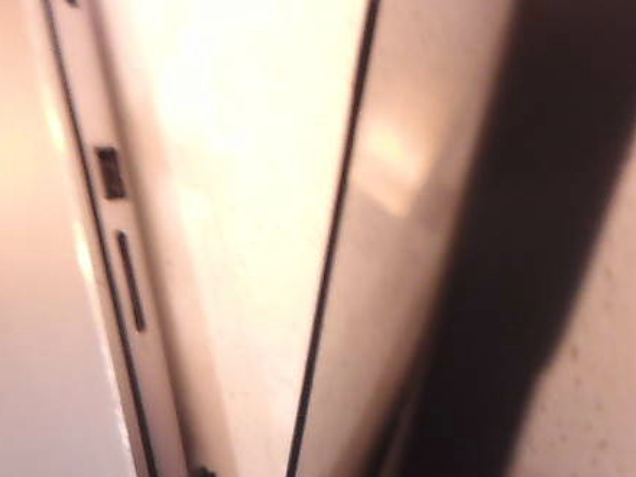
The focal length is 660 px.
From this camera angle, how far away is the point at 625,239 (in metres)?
0.094

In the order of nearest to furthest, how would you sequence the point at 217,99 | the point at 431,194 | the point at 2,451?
the point at 431,194 < the point at 217,99 < the point at 2,451

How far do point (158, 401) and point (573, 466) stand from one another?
0.349ft

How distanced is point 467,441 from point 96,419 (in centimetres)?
11.0

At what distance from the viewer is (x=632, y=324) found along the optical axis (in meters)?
0.094

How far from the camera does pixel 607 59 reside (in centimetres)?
9.1

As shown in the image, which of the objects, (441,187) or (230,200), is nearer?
(441,187)

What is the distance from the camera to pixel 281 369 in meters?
0.157

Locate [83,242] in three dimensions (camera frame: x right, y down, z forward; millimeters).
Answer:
(-59, 1, 170)

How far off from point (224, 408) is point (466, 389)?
0.081 meters

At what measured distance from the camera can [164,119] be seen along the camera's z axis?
17.4 cm

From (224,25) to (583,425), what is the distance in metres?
0.112

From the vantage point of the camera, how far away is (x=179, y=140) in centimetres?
17.1

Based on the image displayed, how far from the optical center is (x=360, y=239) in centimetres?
12.9

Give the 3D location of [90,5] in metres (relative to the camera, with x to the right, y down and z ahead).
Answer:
(-0.059, -0.061, 0.178)

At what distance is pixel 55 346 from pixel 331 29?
122 mm

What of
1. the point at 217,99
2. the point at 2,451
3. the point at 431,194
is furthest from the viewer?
the point at 2,451

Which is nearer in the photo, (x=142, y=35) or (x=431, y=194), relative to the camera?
(x=431, y=194)

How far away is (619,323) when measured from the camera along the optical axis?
0.310ft

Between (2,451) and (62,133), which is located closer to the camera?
(62,133)

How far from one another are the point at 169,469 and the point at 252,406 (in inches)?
1.05

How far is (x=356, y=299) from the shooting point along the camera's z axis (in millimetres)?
131

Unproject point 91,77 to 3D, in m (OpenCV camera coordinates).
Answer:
(-0.056, -0.040, 0.171)
